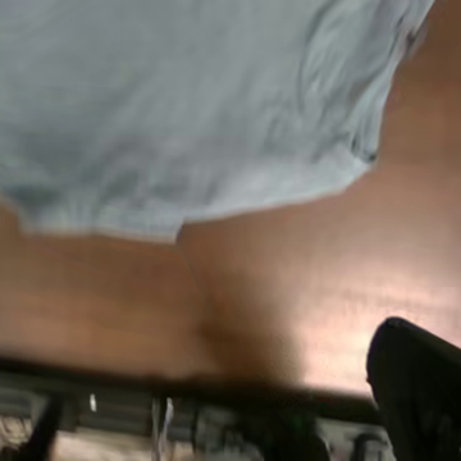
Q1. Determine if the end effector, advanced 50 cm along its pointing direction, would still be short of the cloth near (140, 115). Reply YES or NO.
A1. NO.

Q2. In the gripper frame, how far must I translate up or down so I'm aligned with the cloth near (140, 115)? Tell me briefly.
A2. 1.0 cm up relative to the gripper axis.

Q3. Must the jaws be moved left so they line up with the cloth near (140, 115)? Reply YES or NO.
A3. YES.

